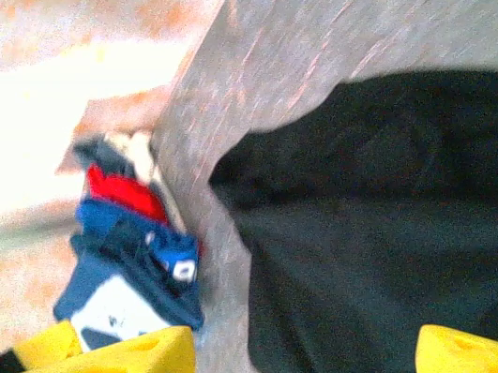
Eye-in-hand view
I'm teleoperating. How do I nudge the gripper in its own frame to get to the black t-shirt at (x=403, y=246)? right: 5.6 centimeters; down: 3.9 centimeters; forward: 10.8 centimeters
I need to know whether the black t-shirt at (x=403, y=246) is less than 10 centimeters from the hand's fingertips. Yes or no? no
